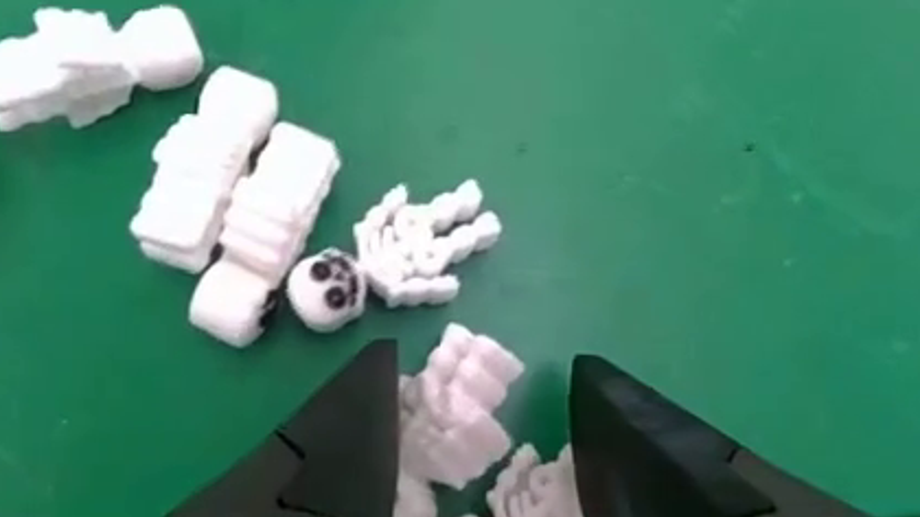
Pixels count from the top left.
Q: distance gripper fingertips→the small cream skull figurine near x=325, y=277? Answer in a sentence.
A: It's 0.029 m.
